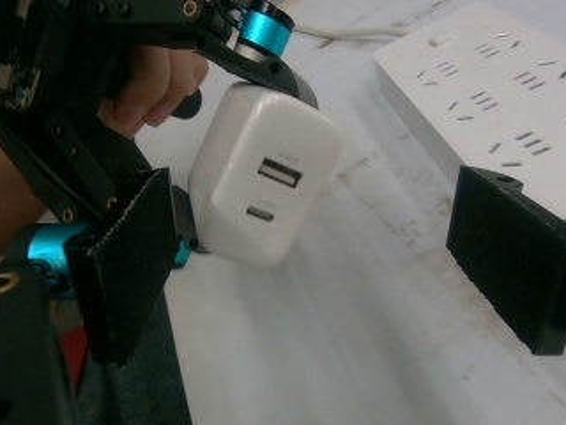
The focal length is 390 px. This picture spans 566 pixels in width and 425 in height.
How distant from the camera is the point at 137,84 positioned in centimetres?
17.7

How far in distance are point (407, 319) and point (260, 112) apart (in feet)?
0.39

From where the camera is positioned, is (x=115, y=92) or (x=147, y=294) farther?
(x=115, y=92)

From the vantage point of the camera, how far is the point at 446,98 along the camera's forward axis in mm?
223

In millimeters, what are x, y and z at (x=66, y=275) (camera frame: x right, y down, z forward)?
(-46, 13, 81)

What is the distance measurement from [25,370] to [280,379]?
5.94 inches

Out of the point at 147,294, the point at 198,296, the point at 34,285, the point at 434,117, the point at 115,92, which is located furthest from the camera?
the point at 198,296

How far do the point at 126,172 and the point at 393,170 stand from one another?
0.527 feet

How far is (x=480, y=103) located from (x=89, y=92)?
19.4 centimetres

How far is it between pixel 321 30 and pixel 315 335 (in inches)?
12.98

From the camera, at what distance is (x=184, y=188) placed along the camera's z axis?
323mm

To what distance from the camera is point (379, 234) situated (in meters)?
0.22

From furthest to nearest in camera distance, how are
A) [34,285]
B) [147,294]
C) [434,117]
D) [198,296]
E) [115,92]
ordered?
1. [198,296]
2. [434,117]
3. [115,92]
4. [147,294]
5. [34,285]

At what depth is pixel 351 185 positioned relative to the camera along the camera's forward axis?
0.816ft

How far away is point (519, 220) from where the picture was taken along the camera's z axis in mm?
86

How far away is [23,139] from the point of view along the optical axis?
0.488 feet

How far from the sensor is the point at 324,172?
12.7cm

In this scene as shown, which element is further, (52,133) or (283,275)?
(283,275)

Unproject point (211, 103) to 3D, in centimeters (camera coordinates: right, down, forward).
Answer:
(-7.6, -11.5, 40.6)

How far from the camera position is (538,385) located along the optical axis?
0.469ft

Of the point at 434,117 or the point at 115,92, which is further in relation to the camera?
the point at 434,117

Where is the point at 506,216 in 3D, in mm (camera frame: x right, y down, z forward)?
(53, 1, 90)

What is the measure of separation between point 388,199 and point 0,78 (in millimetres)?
195
